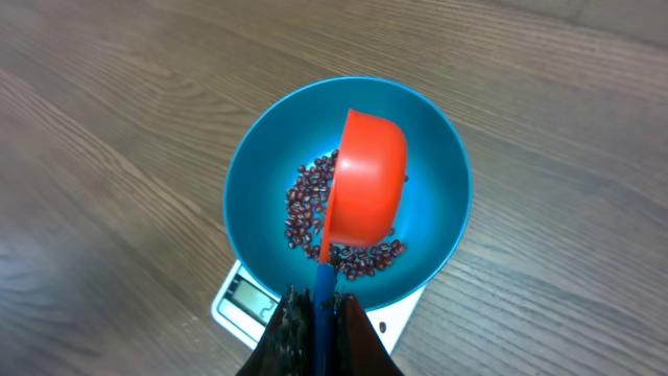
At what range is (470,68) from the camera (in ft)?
1.161

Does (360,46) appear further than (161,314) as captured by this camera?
Yes

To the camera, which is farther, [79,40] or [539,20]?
[79,40]

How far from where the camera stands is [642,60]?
0.321 m

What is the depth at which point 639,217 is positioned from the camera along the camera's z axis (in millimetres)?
275

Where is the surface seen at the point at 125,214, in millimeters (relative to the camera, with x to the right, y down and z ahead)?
(-229, 31, 375)

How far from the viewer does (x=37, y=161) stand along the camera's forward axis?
432 millimetres

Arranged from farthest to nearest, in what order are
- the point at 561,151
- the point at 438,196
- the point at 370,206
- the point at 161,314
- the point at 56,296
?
the point at 56,296 > the point at 161,314 > the point at 561,151 > the point at 438,196 > the point at 370,206

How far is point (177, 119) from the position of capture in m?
0.408

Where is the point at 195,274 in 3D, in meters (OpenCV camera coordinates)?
(-0.134, 0.086, 0.333)

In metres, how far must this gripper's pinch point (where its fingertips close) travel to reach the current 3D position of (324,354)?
0.023

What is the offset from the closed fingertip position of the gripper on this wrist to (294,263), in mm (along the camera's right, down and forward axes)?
(-28, 25, 171)

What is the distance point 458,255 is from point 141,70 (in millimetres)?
453

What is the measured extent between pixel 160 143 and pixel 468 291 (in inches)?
14.40

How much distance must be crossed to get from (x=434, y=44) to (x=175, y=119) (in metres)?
0.314

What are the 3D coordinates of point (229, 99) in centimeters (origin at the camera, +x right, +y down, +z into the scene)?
(-12.2, -10.3, 40.3)

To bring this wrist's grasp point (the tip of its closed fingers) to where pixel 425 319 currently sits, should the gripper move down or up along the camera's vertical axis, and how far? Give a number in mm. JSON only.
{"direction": "down", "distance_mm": 75}

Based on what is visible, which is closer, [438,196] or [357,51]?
[438,196]

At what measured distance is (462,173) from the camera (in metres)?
0.215

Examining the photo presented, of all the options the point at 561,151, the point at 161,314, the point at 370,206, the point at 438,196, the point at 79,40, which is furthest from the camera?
the point at 79,40

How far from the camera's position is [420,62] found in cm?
36.9

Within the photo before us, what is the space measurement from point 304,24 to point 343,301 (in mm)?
412

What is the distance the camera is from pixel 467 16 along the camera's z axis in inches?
14.92

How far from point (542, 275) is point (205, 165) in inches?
13.47

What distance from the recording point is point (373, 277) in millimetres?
259

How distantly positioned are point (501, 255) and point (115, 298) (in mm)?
372

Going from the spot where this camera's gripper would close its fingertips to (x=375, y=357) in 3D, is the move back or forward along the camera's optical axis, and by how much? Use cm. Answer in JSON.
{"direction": "back", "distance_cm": 3.5}
